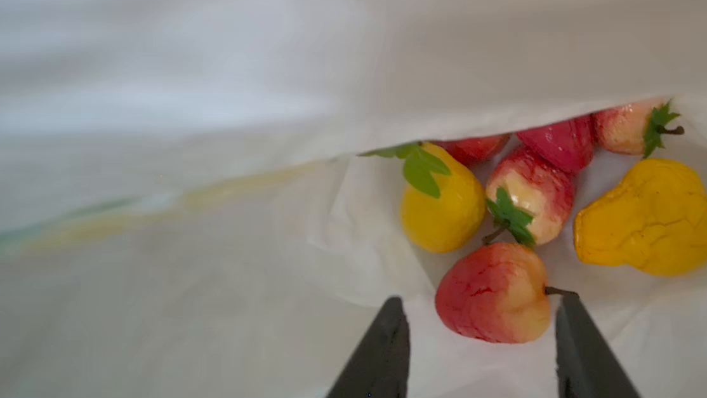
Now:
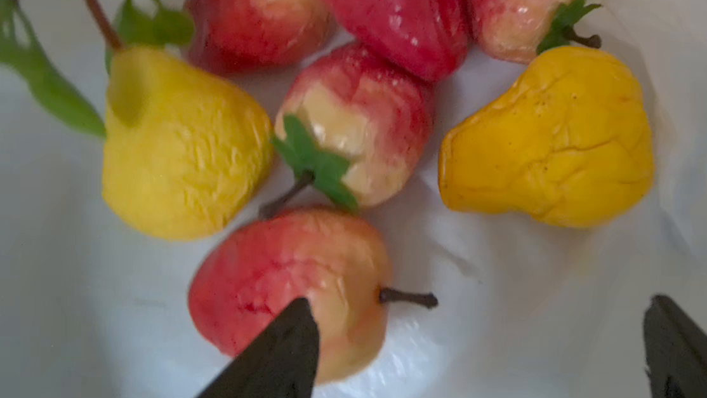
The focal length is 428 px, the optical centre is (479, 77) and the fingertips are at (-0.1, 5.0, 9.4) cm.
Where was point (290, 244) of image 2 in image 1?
[497, 254]
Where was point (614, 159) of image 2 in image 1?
[685, 231]
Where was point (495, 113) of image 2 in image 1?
[609, 201]
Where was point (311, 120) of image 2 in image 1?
[509, 192]
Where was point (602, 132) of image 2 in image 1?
[676, 214]
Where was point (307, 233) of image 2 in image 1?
[505, 249]
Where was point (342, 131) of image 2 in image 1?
[527, 198]
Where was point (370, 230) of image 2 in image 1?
[539, 257]
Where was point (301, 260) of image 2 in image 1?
[503, 261]
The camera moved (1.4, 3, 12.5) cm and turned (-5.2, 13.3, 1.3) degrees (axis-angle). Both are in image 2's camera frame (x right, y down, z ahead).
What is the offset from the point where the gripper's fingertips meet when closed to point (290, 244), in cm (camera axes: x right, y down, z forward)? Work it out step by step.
Same point in image 1: (497, 254)
Lens distortion: small
Corrected for the turn = (497, 254) rotated by (5.2, -13.3, -1.3) degrees = (401, 213)
Parallax in x = 401 - 290 = 111 px
Pixels from centre = 401 - 479 = -78 px
Depth = (focal length * move right - pixels from centre * move ahead) / parallax = (428 * 1.4 - (-78) * 12.5) / 111 = (599.2 - (-975)) / 111 = 1574.2 / 111 = 14.2 cm
Right of the camera ≈ -6.3 cm
Down from the camera ≈ 5.2 cm
Offset = (right, down, depth) - fingertips = (-6.3, 5.2, 14.2) - (-0.1, 5.0, 9.4) = (-6.2, 0.2, 4.8) cm
Would closing now pinch that exact spot? no
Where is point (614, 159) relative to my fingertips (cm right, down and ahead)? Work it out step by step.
Same point in image 1: (685, 231)
Lens distortion: small
Corrected for the turn = (685, 231) rotated by (5.2, -13.3, -1.3) degrees = (572, 175)
Parallax in x = 572 - 614 = -42 px
Pixels from centre = 572 - 479 = 93 px
Depth = (focal length * move right - pixels from centre * move ahead) / parallax = (428 * 1.4 - 93 * 12.5) / (-42) = (599.2 - 1162.5) / (-42) = -563.3 / (-42) = 13.4 cm
Right of the camera ≈ 4.2 cm
Down from the camera ≈ 2.4 cm
Offset = (right, down, depth) - fingertips = (4.2, 2.4, 13.4) - (-0.1, 5.0, 9.4) = (4.3, -2.6, 4.0) cm
Would closing now pinch that exact spot? no
